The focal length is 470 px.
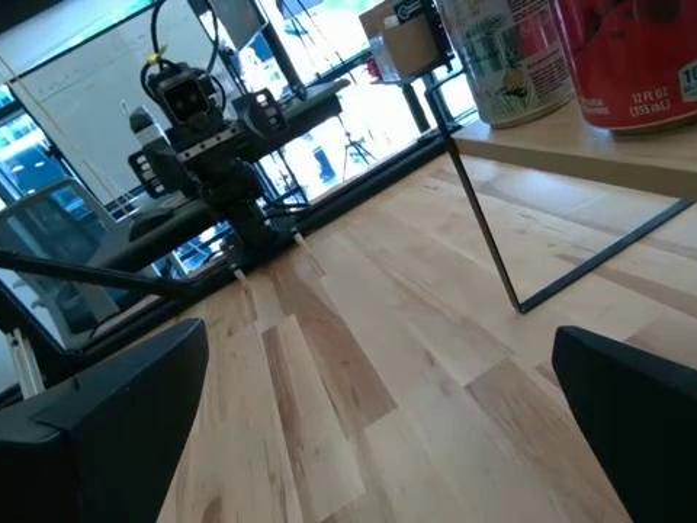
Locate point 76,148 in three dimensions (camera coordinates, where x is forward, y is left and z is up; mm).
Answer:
(3118, 1818, 751)

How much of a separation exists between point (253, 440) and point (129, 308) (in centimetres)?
55.6

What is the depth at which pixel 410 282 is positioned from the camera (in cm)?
47.7

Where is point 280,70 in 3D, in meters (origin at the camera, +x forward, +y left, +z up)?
(1.443, 0.207, 0.586)

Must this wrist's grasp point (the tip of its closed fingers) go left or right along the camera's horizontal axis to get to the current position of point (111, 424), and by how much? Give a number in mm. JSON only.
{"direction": "left", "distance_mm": 45}

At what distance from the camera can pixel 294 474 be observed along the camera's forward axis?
0.330 meters

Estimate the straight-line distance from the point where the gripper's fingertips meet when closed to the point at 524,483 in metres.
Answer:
0.189

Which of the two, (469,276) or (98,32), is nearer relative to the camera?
(469,276)

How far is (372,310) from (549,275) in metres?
0.168

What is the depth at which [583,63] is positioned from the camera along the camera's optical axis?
0.188 m

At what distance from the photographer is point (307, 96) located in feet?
3.861

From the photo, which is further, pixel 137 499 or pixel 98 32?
pixel 98 32

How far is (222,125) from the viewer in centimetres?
56.5

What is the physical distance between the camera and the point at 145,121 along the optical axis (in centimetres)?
56.0

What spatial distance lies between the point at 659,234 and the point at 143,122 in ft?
1.784

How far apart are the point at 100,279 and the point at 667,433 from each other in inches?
29.27

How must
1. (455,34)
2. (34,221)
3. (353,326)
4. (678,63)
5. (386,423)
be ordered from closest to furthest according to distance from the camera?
(678,63)
(455,34)
(386,423)
(353,326)
(34,221)

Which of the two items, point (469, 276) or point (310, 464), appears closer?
point (310, 464)

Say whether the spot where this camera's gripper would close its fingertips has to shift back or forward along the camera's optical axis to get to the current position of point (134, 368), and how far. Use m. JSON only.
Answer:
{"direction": "back", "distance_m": 0.032}

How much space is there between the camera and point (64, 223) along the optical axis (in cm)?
224.7

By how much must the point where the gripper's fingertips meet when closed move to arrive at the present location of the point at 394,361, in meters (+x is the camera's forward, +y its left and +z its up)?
(0.275, -0.027, -0.062)

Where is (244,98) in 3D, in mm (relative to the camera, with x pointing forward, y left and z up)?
(530, 117, 184)

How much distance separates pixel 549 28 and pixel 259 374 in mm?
376

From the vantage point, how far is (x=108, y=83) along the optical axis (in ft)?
10.014

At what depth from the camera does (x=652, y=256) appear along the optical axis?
343 millimetres

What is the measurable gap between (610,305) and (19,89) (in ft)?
12.027

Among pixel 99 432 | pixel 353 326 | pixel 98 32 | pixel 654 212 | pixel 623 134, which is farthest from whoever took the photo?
pixel 98 32
